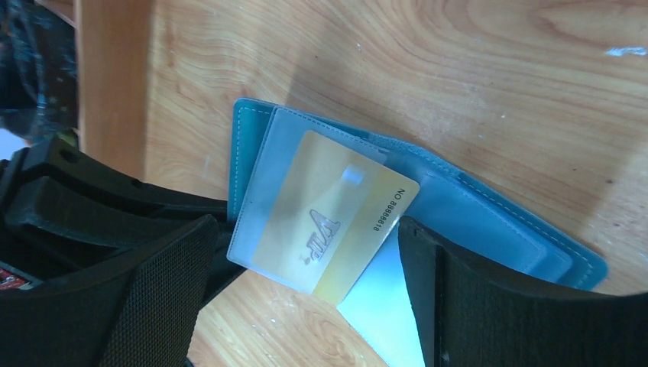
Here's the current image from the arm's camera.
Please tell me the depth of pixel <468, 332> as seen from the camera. ~8.0cm
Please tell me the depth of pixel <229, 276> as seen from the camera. ~18.7cm
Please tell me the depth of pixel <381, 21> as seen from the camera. ~14.5cm
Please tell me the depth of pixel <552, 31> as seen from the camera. ~11.0cm
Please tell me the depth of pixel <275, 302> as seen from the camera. ~22.8cm
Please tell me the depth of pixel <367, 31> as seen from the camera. ~15.1cm
